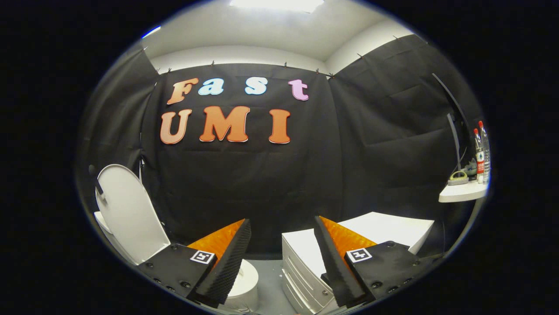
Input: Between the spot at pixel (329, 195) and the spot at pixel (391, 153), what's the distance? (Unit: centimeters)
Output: 70.6 cm
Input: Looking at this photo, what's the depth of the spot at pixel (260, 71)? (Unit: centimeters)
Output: 115.1 cm
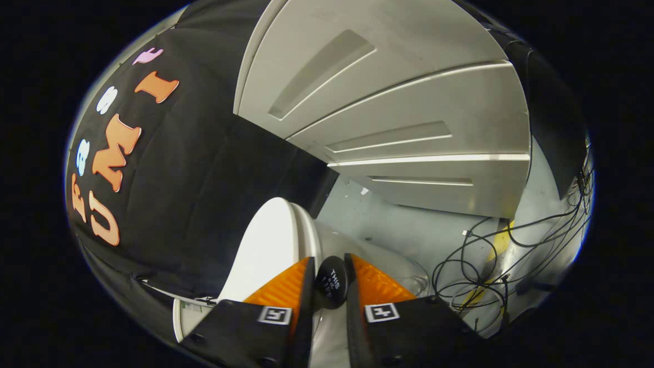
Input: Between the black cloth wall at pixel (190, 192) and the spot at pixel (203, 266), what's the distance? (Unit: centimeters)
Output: 56.3 cm
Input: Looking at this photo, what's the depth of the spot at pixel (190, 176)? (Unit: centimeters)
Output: 73.7 cm
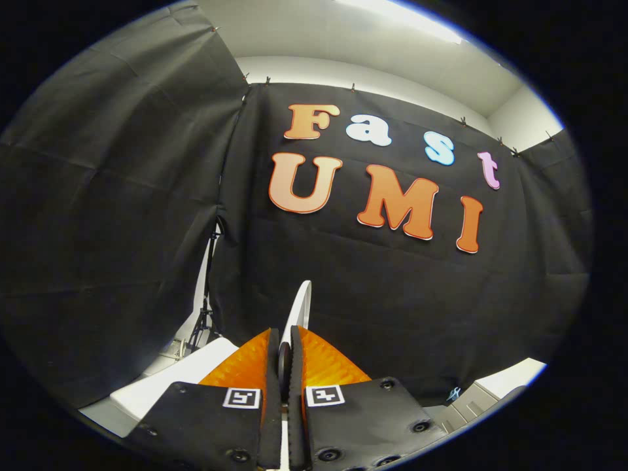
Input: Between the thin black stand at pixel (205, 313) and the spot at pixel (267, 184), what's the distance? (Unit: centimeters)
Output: 111.9 cm
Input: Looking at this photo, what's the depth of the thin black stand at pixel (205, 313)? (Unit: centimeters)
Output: 127.4 cm
